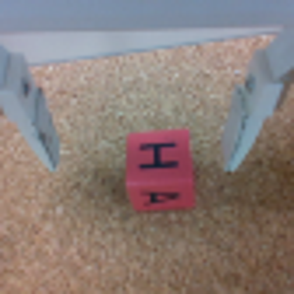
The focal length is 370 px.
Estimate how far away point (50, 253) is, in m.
0.210
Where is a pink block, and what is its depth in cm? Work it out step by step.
Position in the image: (159, 166)
Endpoints: (161, 131), (161, 208)
Span in the image = 208 - 131 = 77 px
Physical span ≈ 4.3 cm
Distance from the camera = focal length * physical span / span in the image = 370 * 4.3 / 77 = 20.7 cm
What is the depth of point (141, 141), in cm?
20.2
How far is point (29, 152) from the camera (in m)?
0.252
